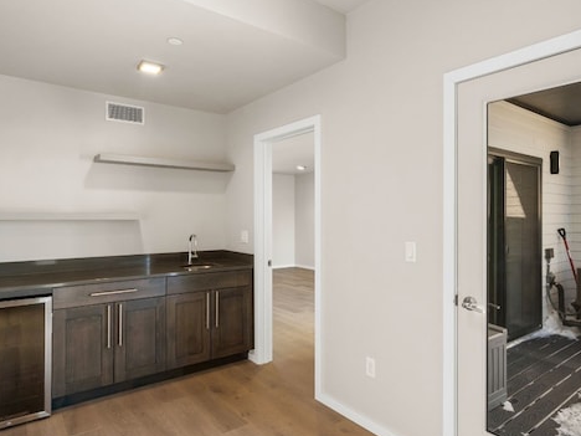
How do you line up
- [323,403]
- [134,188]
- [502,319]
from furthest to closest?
[134,188]
[323,403]
[502,319]

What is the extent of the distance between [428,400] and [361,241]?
3.37 ft

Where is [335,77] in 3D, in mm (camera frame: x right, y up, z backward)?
(331, 1008, -2840)

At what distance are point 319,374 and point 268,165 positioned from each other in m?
1.93

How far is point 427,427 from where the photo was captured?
2.20 meters

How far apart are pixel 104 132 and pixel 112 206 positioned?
0.68m

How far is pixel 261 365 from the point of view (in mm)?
3718

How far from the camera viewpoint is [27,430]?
2679 mm

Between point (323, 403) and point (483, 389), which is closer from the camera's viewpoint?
point (483, 389)

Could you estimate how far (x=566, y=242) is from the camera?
1.73 m

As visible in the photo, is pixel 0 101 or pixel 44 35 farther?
pixel 0 101

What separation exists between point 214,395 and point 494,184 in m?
2.54

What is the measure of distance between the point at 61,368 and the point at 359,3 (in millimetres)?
3254

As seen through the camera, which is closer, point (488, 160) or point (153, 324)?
point (488, 160)

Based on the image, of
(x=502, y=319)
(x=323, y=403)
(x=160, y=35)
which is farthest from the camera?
(x=323, y=403)

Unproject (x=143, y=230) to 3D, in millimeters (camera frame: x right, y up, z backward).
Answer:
(-1415, -121, -3929)

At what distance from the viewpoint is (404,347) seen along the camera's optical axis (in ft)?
7.71

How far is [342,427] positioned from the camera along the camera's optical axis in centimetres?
261

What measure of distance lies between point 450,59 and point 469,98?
257mm

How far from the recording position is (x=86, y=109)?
3.60m

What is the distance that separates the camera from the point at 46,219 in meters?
3.31

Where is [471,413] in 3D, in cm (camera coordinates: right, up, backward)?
(95, -102, -201)

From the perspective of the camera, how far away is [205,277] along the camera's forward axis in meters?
3.54
